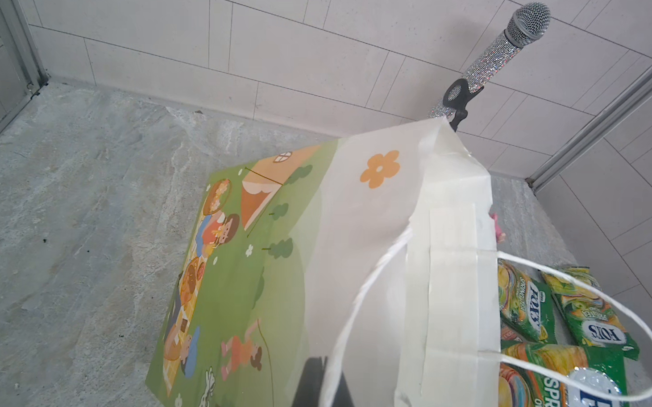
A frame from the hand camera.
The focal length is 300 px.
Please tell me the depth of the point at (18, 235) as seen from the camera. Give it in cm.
36.5
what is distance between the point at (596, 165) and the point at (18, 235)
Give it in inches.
43.3
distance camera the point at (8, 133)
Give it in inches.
17.4
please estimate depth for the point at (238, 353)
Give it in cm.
15.2
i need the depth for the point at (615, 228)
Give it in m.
0.678
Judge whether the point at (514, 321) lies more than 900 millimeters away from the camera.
Nope.
